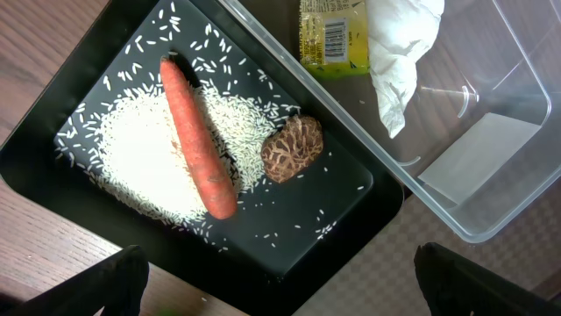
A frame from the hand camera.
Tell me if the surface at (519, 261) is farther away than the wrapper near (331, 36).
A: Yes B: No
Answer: A
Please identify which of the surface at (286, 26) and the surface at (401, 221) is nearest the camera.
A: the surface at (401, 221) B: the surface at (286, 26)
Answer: B
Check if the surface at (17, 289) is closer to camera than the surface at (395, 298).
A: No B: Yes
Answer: B
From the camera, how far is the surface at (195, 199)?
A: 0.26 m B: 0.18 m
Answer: A
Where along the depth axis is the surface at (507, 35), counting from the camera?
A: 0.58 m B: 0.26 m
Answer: B
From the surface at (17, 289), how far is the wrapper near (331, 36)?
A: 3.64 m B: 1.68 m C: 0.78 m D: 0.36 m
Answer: D
